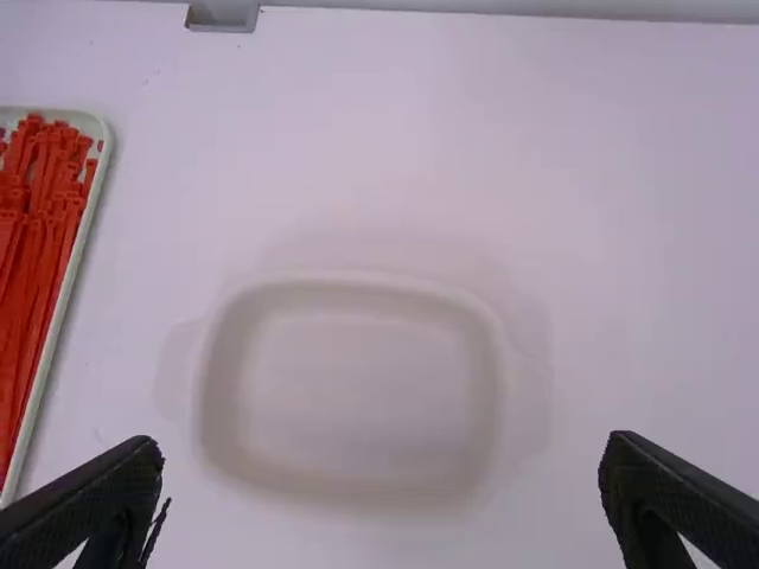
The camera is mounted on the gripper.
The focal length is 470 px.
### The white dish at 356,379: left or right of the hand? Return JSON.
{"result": "left"}

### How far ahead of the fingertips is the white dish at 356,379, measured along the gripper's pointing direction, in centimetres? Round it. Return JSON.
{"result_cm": 19}

